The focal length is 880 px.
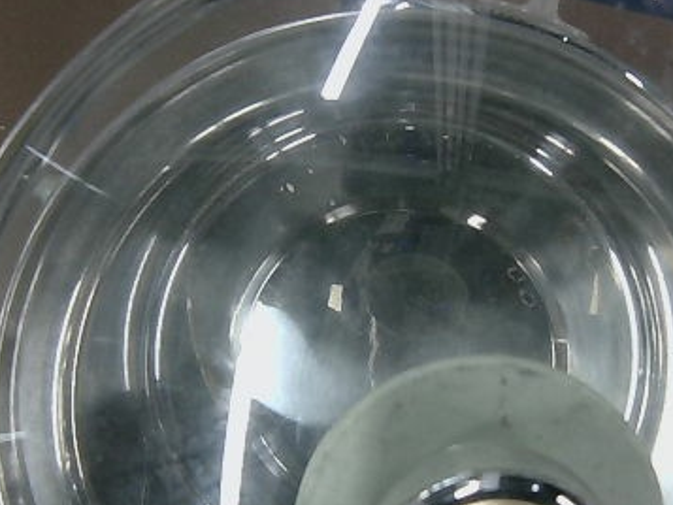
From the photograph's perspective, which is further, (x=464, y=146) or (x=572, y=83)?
(x=464, y=146)

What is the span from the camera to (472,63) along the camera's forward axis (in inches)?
9.21

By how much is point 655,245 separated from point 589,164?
3.3 centimetres

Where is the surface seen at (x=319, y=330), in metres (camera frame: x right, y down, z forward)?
(-0.006, 0.027, 0.303)

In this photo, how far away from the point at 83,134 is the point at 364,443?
0.10m

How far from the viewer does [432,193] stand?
0.926 feet

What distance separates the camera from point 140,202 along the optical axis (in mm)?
229

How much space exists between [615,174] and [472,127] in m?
0.04

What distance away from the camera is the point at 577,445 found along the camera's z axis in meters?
0.15

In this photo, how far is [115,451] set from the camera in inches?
9.67

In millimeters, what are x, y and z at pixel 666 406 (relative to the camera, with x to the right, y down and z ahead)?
(108, 50, 276)

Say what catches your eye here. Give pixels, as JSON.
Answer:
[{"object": "glass", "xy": [385, 236]}]

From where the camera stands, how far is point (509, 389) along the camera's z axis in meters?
0.16

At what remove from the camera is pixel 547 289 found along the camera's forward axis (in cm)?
29.2

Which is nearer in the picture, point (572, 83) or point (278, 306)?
point (572, 83)

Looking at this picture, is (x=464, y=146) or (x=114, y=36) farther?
(x=464, y=146)

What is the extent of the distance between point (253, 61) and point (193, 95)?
1.6 centimetres

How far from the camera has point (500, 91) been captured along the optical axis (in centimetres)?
24.1
